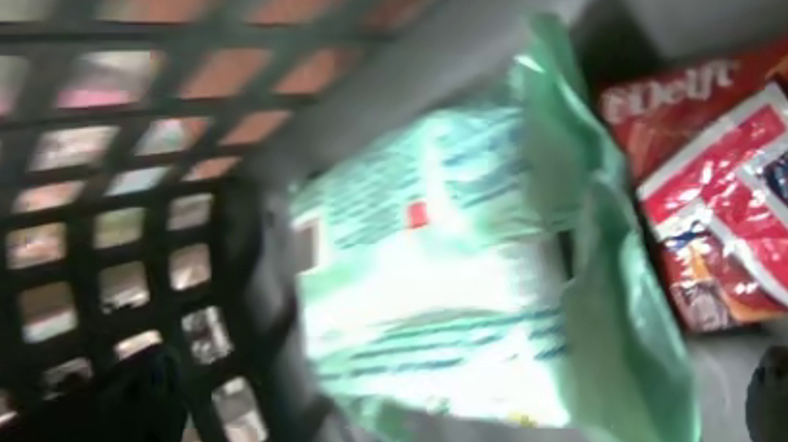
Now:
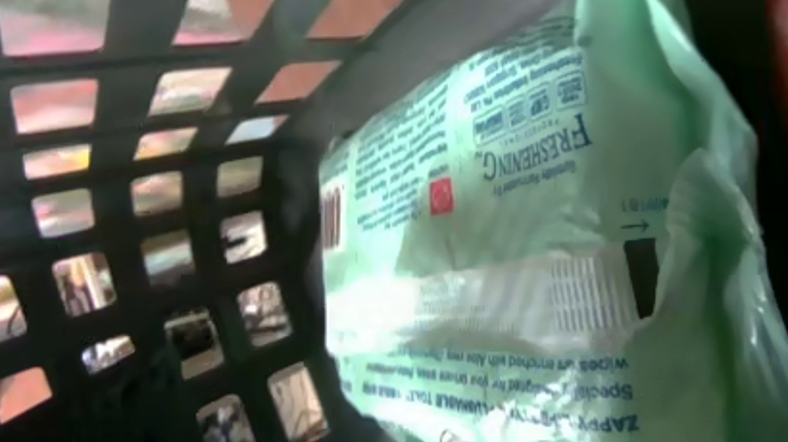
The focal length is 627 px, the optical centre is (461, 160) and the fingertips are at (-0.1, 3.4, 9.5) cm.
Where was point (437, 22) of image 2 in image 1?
[372, 82]
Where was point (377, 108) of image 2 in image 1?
[342, 152]
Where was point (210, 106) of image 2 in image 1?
[190, 147]
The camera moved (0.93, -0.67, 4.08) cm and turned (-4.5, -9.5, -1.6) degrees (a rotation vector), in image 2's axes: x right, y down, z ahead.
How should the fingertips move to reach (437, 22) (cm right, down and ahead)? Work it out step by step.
Same point in image 1: (372, 82)
Lens distortion: small
With the camera's turn undone = (372, 82) rotated by (4.5, 9.5, 1.6) degrees = (479, 31)
Shift in x = 479 − 437 = 42 px
Pixels from centre = 479 − 461 = 18 px
Depth = (focal length × move right − pixels from centre × move ahead) / shift = (627 × 0.93 − 18 × 4.08) / 42 = (583.11 − 73.44) / 42 = 509.67 / 42 = 12.1 cm
Right of the camera = (x − centre x) × depth / focal length = (437 − 461) × 12.1 / 627 = -0.5 cm
Down from the camera = (y − centre y) × depth / focal length = (22 − 160) × 12.1 / 627 = -2.7 cm
Offset = (right, down, depth) − fingertips = (-0.5, -2.7, 12.1) − (-0.1, 3.4, 9.5) = (-0.4, -6.1, 2.6) cm
Would the fingertips close on that exact spot? no
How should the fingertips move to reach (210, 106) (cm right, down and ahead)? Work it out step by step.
Same point in image 1: (190, 147)
Lens distortion: small
With the camera's turn undone = (190, 147) rotated by (4.5, 9.5, 1.6) degrees = (306, 94)
Shift in x = 306 − 210 = 96 px
Pixels from centre = 306 − 461 = -155 px
Depth = (focal length × move right − pixels from centre × move ahead) / shift = (627 × 0.93 − (-155) × 4.08) / 96 = (583.11 − (-632.4)) / 96 = 1215.51 / 96 = 12.7 cm
Right of the camera = (x − centre x) × depth / focal length = (210 − 461) × 12.7 / 627 = -5.1 cm
Down from the camera = (y − centre y) × depth / focal length = (106 − 160) × 12.7 / 627 = -1.1 cm
Offset = (right, down, depth) − fingertips = (-5.1, -1.1, 12.7) − (-0.1, 3.4, 9.5) = (-5.0, -4.5, 3.2) cm
Would the fingertips close on that exact spot? no
